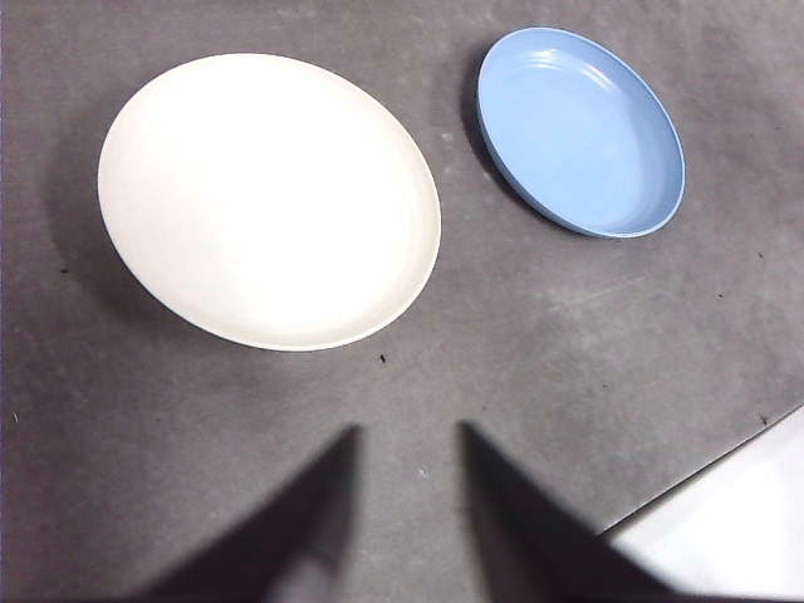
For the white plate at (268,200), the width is 20.1 cm.
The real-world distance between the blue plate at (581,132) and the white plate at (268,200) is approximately 28.4 cm.
